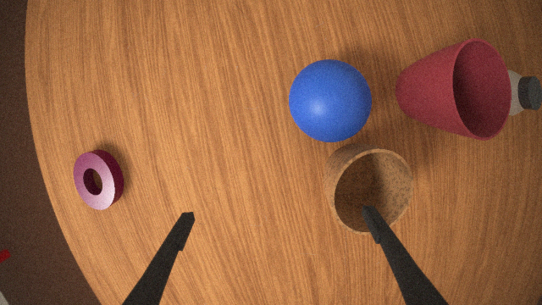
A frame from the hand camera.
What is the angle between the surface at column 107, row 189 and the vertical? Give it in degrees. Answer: 90
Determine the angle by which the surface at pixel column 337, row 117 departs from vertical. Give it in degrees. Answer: 68
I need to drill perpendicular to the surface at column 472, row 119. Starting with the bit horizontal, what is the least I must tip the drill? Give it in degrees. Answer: 4
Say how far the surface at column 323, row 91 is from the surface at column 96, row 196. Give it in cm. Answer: 25.9
